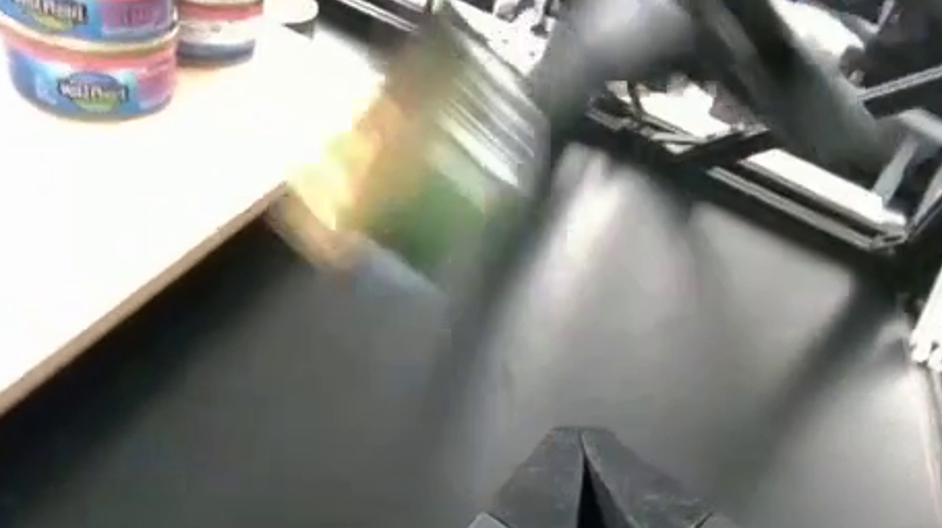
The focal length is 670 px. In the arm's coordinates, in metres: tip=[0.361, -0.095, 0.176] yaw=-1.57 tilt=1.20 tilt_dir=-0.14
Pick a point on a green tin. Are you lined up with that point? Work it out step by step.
Green tin: at (425, 162)
Where the gripper would land if lowered vertically: below the picture
Error right in the picture ≈ -0.034 m
Error up in the picture ≈ 0.095 m
Picture right, in the arm's axes = (cos(yaw), sin(yaw)) = (cos(-1.57), sin(-1.57)) = (0.001, -1.000)
Picture up, in the arm's axes = (-sin(yaw), cos(yaw)) = (1.000, 0.001)
Move = error right × picture right + error up × picture up = -0.034 × (0.001, -1.000) + 0.095 × (1.000, 0.001) = (0.095, 0.034) m
Target = tip + move = (0.361, -0.095) + (0.095, 0.034) = (0.456, -0.061) m
Length of the move = √(0.095² + 0.034²) = 0.101 m
Lined up (within 0.02 m)? 0.101 ≥ 0.02, so no
